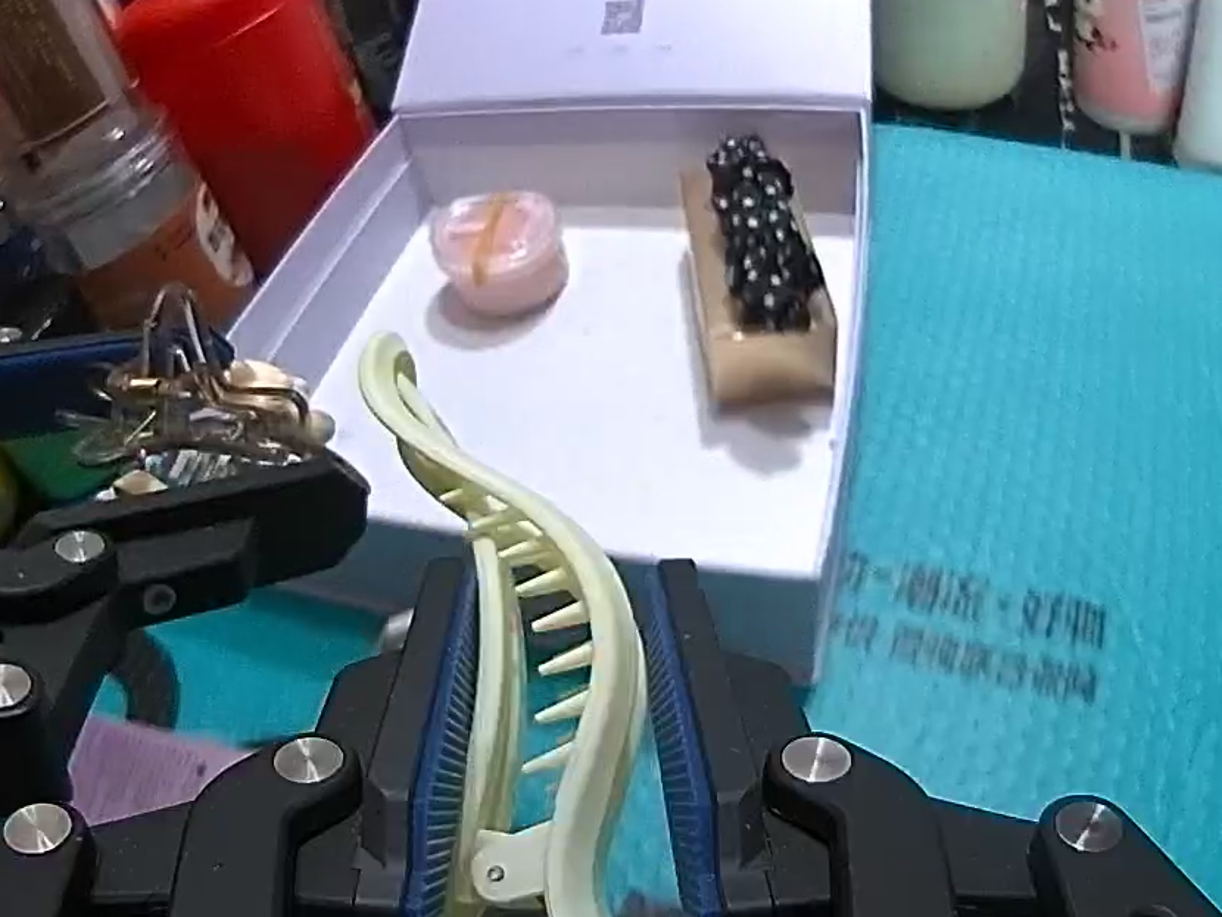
how far is it the small pink round jar at pixel (493, 248) to the red canister at pixel (240, 55)
Measure in inches. Return JSON. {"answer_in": 5.9}
Quick check: width of the small pink round jar at pixel (493, 248) (inches)? Return JSON. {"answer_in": 2.0}
How far away does the small pink round jar at pixel (493, 248) sit from the point where this was shot (inches)? Return JSON. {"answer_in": 14.4}
